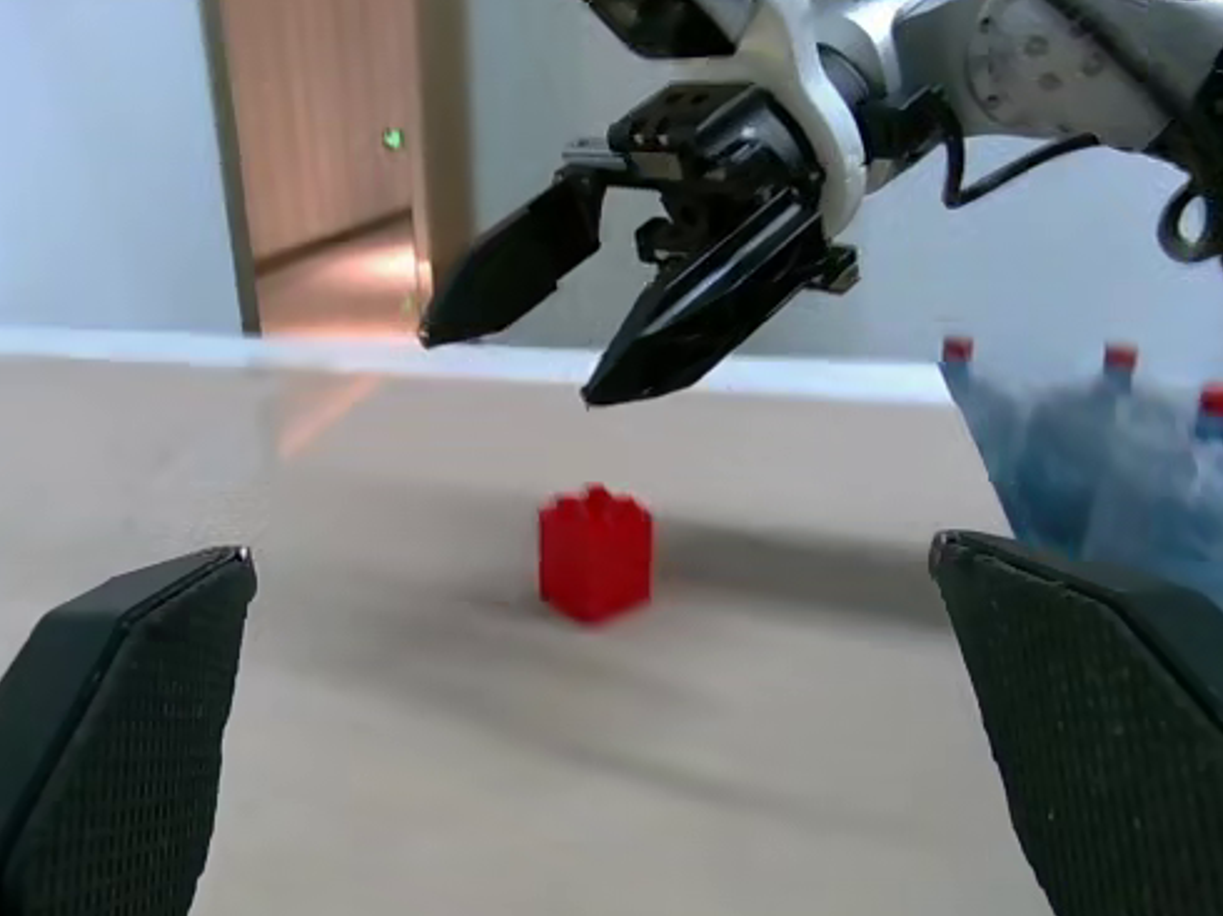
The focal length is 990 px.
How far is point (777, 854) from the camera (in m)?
0.251
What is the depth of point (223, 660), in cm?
9.3
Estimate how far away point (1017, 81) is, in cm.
28.7
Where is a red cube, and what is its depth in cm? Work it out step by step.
Pixel: (595, 552)
Edges: (596, 487), (596, 625)
Apparent size = 625 - 487 = 138 px
True size ≈ 5.0 cm
Distance from the camera = focal length * true size / apparent size = 990 * 5.0 / 138 = 35.9 cm
